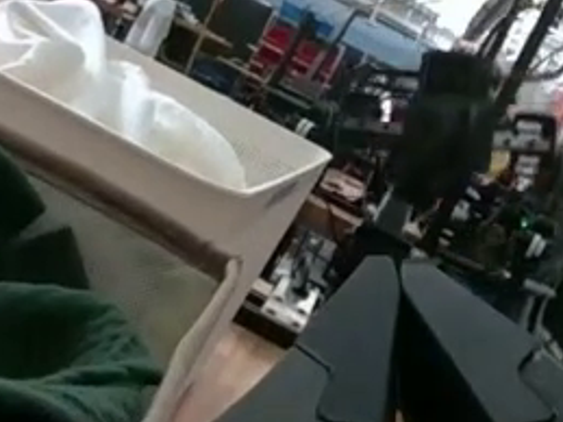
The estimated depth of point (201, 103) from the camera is 0.623 m.
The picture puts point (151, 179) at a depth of 0.262 m.
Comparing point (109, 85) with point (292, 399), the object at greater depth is point (109, 85).
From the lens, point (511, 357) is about 0.072 m away.
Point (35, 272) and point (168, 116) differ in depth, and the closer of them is point (35, 272).
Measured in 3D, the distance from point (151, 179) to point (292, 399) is 0.205 m.
